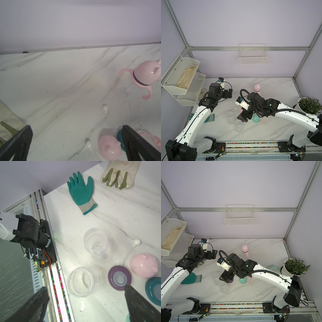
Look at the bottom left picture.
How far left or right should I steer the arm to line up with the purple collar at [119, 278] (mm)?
right 98 mm
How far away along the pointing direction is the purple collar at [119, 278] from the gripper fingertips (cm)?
12.5 cm
